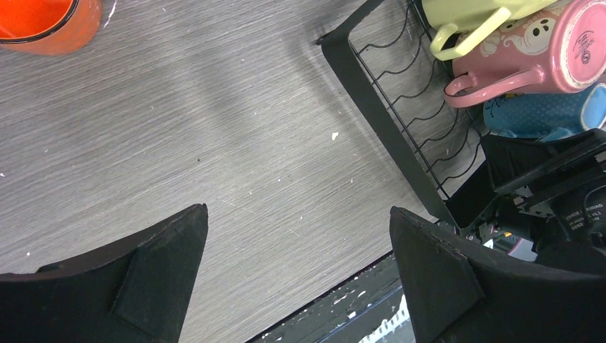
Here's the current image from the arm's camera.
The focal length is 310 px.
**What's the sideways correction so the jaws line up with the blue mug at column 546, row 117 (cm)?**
right: 27.3 cm

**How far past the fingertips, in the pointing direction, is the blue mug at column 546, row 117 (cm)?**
18.3 cm

